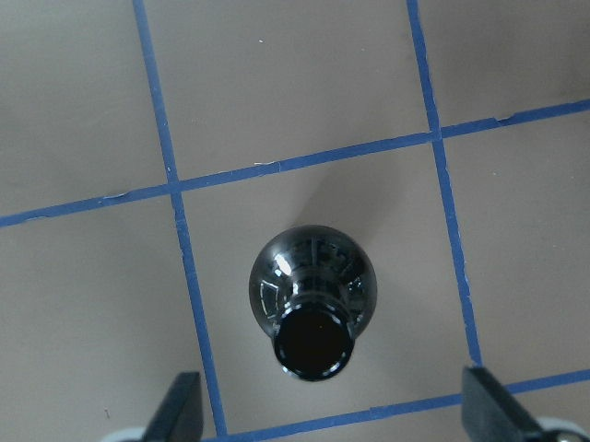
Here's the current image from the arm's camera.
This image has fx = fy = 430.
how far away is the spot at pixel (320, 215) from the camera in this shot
15.1 inches
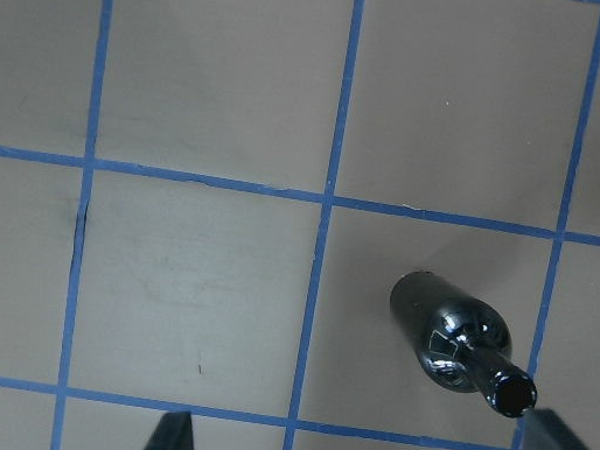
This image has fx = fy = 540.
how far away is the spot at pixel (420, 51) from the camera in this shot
20.8 inches
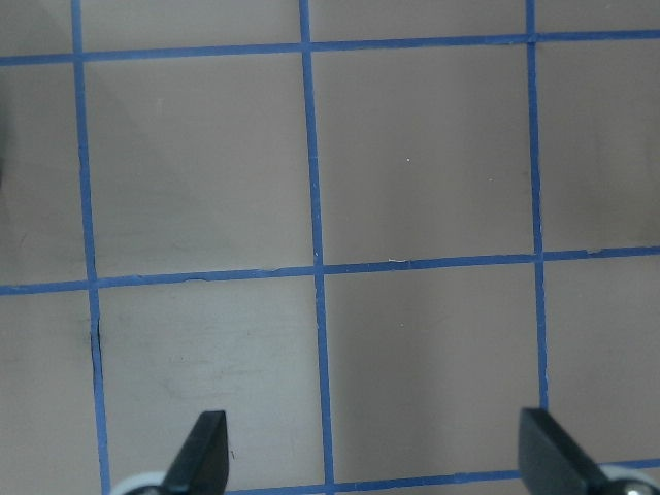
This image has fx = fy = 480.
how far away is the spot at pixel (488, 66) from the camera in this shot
20.2 inches
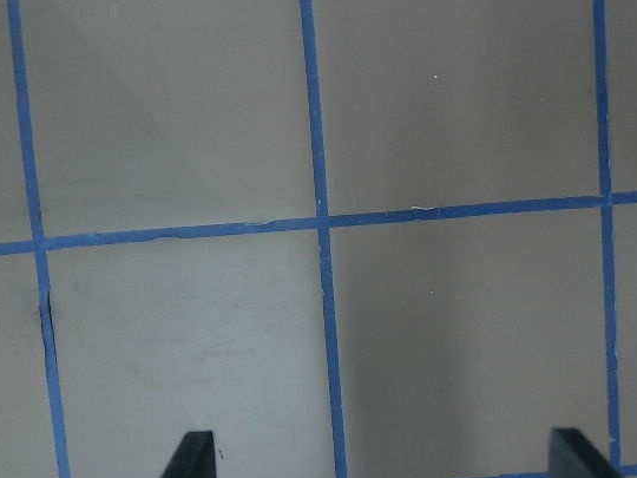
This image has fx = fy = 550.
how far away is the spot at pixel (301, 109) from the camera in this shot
17.9 inches
